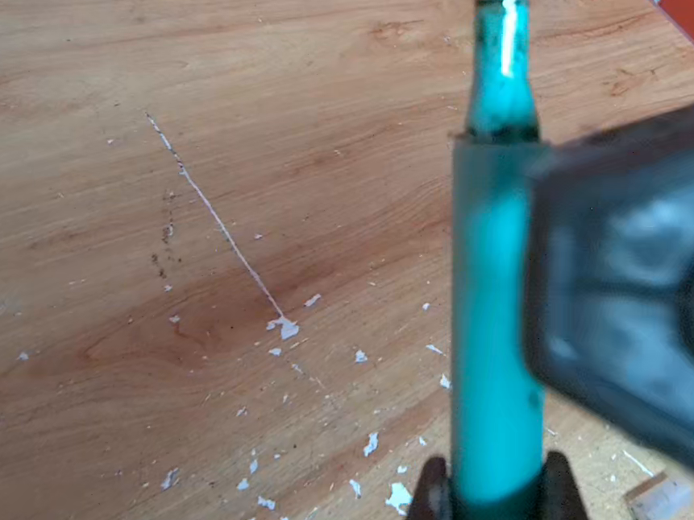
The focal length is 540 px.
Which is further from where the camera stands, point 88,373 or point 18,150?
point 18,150

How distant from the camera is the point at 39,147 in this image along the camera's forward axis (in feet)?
1.242

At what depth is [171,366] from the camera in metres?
0.321

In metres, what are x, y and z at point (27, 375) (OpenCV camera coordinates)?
(-0.144, 0.047, 0.316)

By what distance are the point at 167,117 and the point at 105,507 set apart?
22.2cm

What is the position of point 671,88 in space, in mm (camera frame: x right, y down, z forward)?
(338, -166, 491)

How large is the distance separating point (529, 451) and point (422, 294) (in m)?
0.272

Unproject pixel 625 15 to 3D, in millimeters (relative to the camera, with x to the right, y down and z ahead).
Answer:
(322, -265, 548)

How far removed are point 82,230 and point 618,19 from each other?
54.1 centimetres

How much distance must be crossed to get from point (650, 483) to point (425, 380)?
0.144 m

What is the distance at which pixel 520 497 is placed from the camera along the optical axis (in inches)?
3.25

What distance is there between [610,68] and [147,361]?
46.2 centimetres

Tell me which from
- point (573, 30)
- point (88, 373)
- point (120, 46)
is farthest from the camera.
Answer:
point (573, 30)

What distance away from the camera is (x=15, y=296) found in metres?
0.334

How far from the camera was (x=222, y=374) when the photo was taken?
1.052 ft

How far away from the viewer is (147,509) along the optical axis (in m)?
0.290

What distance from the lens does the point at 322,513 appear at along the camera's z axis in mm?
291

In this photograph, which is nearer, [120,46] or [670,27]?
[120,46]

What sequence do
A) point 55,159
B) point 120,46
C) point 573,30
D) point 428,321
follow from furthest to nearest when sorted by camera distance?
point 573,30 → point 120,46 → point 55,159 → point 428,321

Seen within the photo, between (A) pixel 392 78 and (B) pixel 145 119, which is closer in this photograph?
(B) pixel 145 119

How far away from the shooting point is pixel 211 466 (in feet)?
0.984

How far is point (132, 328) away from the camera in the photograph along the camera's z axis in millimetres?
330

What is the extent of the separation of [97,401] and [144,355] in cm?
2.6
